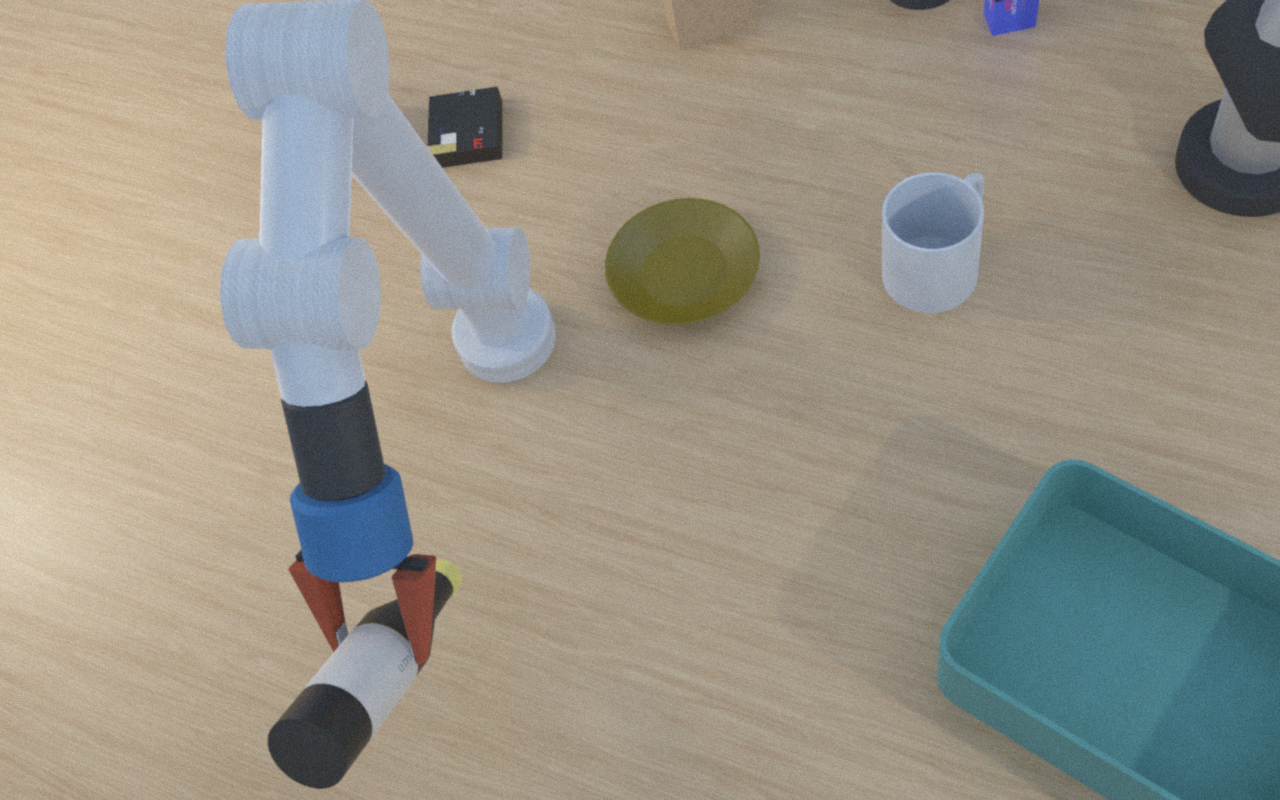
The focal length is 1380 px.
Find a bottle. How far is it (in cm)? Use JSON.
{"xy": [352, 693], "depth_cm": 96.6}
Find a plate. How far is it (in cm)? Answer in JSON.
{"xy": [682, 261], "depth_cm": 138.2}
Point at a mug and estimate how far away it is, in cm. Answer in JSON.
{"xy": [932, 225], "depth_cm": 133.6}
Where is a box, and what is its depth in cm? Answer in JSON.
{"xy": [466, 127], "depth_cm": 149.3}
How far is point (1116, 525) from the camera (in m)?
1.167
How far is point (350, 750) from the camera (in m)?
0.944
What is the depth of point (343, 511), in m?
0.950
